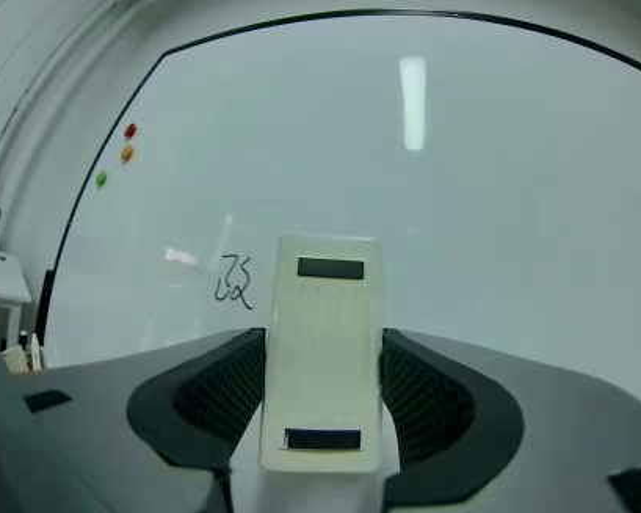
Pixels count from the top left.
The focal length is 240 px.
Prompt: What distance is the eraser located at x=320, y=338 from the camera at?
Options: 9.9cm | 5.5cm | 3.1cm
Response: 9.9cm

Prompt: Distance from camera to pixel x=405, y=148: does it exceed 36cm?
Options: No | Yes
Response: No

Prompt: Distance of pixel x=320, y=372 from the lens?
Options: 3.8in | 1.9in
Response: 3.8in

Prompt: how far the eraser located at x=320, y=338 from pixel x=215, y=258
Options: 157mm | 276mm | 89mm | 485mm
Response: 157mm

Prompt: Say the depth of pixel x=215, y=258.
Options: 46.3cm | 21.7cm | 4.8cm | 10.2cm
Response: 21.7cm

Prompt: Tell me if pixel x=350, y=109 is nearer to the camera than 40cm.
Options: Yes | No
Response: Yes

